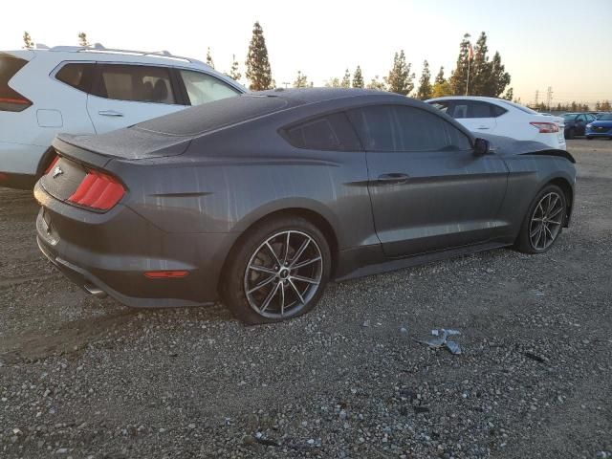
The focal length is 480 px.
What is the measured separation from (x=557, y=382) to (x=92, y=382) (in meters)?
2.48

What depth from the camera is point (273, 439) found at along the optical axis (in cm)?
212

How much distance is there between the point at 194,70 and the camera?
609 centimetres

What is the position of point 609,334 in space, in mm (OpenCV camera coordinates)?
(2023, 698, 3199)

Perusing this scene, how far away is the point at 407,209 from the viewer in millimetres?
3627

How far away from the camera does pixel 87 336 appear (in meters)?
2.94

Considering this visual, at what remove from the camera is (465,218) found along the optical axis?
4.08 metres

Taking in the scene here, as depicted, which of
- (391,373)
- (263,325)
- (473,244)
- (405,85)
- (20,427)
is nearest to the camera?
(20,427)

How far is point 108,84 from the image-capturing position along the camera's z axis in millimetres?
5438

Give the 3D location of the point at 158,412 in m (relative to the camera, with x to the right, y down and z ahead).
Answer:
(-0.70, 0.87, 2.27)

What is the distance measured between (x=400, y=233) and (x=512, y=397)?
4.86 ft

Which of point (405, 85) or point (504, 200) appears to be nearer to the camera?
point (504, 200)

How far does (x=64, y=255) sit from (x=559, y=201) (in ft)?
15.1

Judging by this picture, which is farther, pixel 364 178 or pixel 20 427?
pixel 364 178

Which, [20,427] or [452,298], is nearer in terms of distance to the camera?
[20,427]

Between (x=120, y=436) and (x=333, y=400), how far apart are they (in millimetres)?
996

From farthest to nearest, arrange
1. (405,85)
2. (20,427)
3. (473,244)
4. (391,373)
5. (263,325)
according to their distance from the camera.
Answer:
(405,85) > (473,244) > (263,325) > (391,373) > (20,427)

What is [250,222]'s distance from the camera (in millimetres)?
2867

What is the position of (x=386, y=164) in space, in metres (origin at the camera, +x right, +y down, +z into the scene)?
(0.59, -0.47, 3.51)

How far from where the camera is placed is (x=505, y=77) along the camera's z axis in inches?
2630

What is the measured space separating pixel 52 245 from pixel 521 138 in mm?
8240

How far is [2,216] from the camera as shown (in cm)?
554

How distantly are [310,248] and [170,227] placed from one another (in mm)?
981
